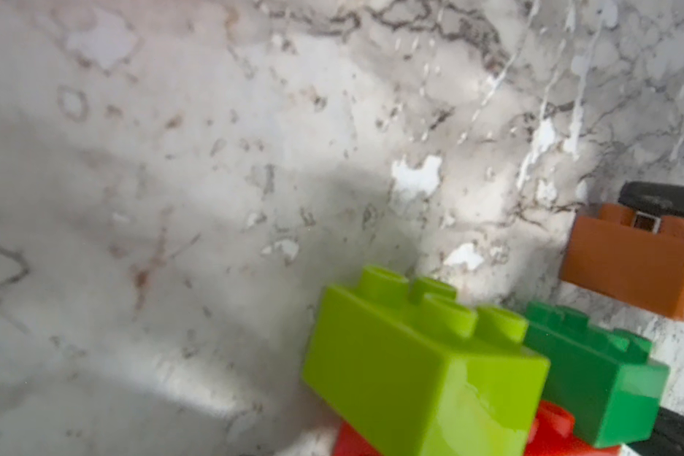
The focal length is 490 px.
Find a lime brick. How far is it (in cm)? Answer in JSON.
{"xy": [421, 367], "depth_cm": 7.7}
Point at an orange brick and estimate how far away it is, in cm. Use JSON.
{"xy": [655, 260], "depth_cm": 12.5}
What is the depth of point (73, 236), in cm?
7.2
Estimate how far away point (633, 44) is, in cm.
14.7
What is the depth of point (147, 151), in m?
0.075
